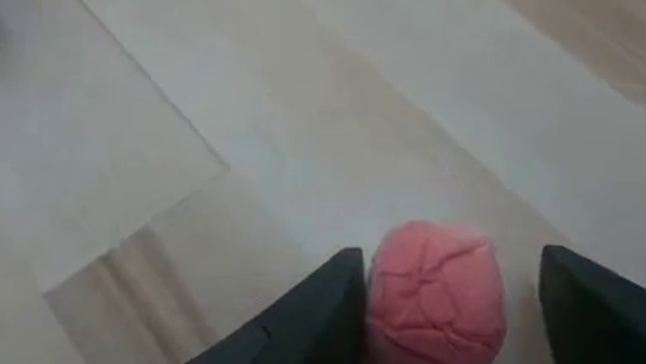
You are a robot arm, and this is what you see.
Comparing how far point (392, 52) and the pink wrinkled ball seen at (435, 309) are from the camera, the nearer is the pink wrinkled ball seen at (435, 309).
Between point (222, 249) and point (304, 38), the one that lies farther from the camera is point (304, 38).
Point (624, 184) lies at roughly 0.123 metres from the camera.
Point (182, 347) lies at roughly 0.111 metres from the camera.
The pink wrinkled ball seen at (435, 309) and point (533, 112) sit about 0.068 metres from each other.
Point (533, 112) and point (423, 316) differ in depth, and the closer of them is point (423, 316).
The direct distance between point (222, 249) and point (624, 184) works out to 0.092 metres.
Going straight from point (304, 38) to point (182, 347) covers 0.081 metres.
